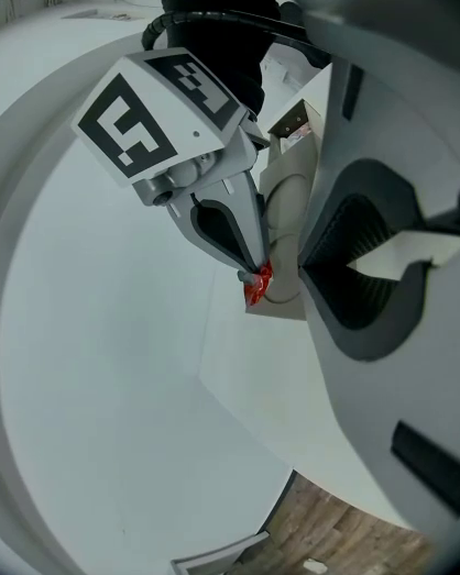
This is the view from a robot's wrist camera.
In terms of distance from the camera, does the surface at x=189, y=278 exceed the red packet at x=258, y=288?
yes

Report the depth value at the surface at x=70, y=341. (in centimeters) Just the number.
29.3

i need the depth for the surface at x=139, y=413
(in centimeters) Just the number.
36.4

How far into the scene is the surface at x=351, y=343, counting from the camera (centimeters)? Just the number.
5.6

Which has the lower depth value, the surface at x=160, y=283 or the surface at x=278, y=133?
surface at x=278, y=133

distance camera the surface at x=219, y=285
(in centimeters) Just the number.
45.2

